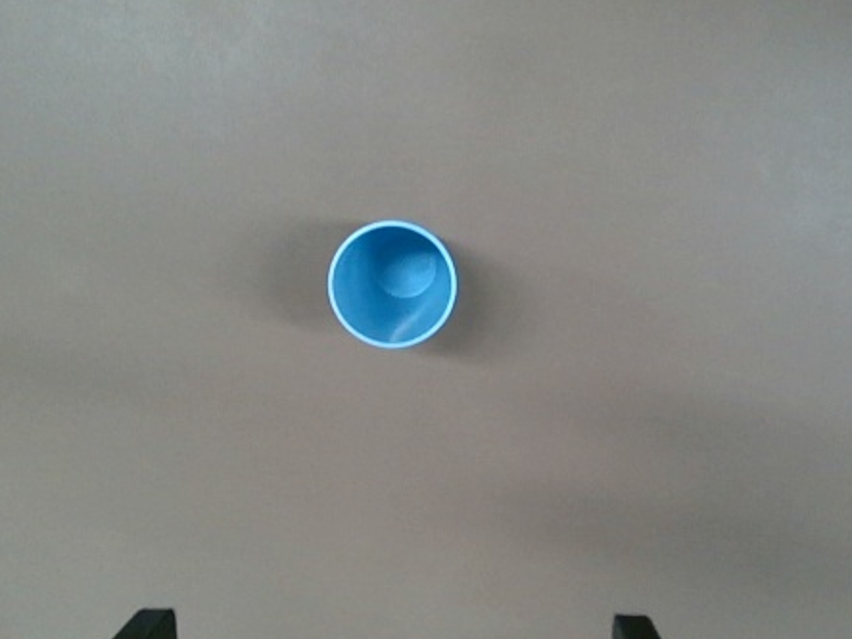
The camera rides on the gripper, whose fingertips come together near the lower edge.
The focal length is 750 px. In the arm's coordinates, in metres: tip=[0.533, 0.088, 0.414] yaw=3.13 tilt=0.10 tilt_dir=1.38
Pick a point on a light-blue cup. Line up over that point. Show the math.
Light-blue cup: pixel (392, 284)
Spot straight below the gripper: (439, 324)
Offset right in the picture ≈ -0.035 m
Offset up in the picture ≈ 0.032 m
Picture right, in the arm's axes = (cos(yaw), sin(yaw)) = (cos(3.13), sin(3.13)) = (-1.000, 0.012)
Picture up, in the arm's axes = (-sin(yaw), cos(yaw)) = (-0.012, -1.000)
Move = offset right × picture right + offset up × picture up = -0.035 × (-1.000, 0.012) + 0.032 × (-0.012, -1.000) = (0.035, -0.032) m
New position = tip + move = (0.533, 0.088) + (0.035, -0.032) = (0.568, 0.056) m
Length of the move = √(0.035² + (-0.032)²) = 0.047 m
Lined up before moving (within 0.02 m)? 0.047 ≥ 0.02, so no
